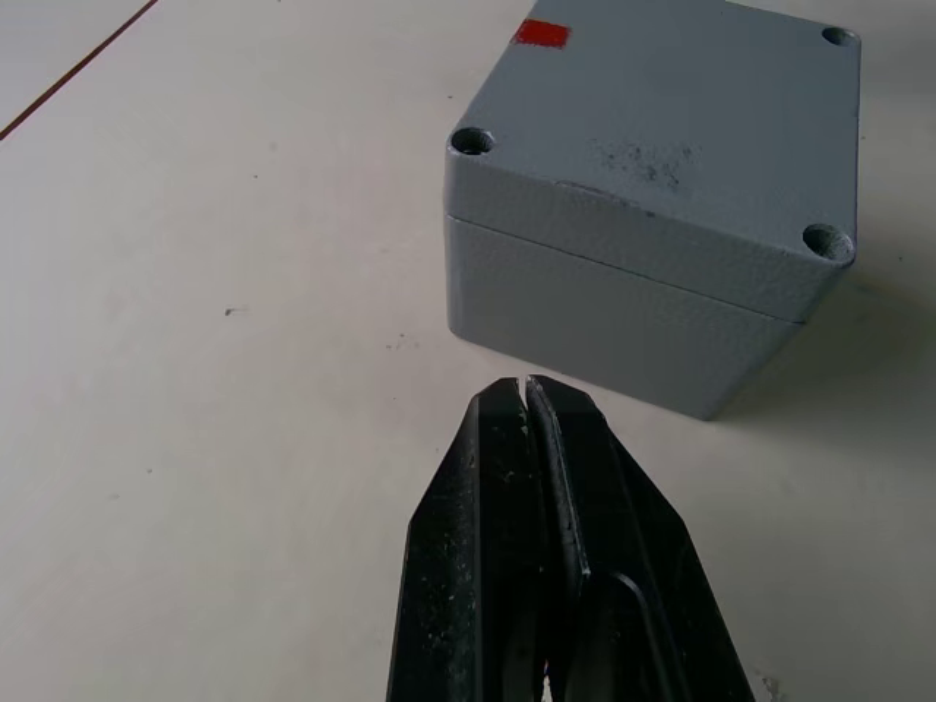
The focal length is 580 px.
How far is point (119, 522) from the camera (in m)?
0.118
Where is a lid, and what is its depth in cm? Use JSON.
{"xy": [667, 123], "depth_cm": 10.6}
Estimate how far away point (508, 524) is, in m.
0.062
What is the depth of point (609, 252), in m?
0.104
